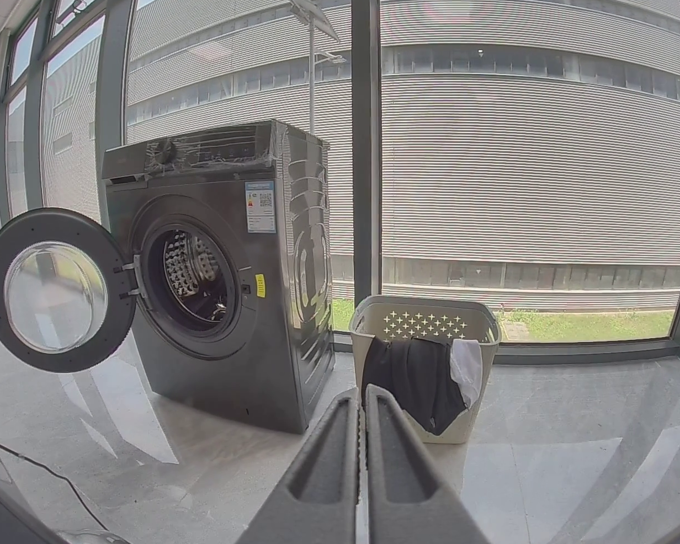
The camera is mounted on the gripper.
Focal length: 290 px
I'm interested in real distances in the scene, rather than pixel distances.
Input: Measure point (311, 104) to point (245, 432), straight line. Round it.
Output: 116 cm.
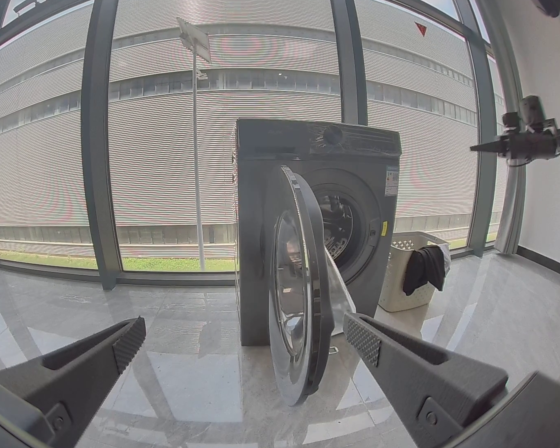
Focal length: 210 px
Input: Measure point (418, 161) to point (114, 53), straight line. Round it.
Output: 214 cm.
